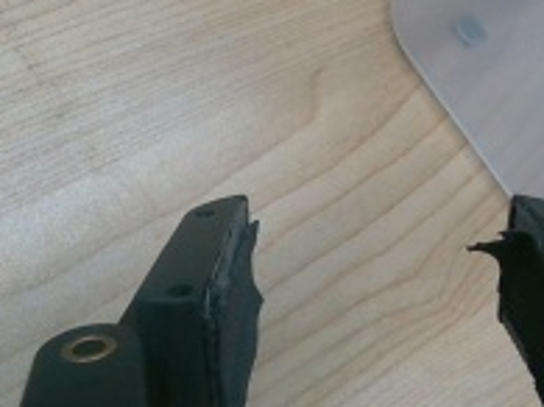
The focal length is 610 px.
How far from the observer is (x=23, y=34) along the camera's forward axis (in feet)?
0.566

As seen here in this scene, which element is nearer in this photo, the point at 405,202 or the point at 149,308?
the point at 149,308

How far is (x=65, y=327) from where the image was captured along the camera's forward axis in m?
0.146

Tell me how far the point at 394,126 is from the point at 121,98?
7.9cm

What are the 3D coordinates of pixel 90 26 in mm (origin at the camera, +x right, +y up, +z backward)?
(-49, 48, -177)

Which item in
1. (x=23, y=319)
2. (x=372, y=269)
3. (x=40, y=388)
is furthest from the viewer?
(x=372, y=269)

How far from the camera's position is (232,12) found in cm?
18.8

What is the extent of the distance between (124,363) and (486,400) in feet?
0.391

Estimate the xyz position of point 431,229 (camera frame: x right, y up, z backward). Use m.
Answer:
(0.047, -0.008, -0.173)

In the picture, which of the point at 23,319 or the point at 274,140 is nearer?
the point at 23,319

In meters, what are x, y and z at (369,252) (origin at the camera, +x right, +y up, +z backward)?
(0.028, -0.014, -0.167)

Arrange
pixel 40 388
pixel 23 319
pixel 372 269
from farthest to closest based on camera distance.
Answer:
1. pixel 372 269
2. pixel 23 319
3. pixel 40 388

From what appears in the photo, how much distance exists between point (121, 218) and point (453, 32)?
106mm

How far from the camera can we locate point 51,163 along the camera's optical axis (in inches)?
6.32

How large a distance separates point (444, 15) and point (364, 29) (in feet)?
0.096

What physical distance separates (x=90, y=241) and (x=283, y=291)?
4.9cm

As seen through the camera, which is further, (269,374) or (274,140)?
(274,140)

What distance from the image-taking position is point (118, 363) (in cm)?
7.2

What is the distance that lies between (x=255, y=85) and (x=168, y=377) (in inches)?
4.52

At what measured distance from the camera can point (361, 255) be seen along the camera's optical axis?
166 millimetres

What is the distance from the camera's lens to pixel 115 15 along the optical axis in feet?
0.590

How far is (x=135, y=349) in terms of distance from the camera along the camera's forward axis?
7.4 centimetres

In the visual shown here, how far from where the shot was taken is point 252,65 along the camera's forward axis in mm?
182
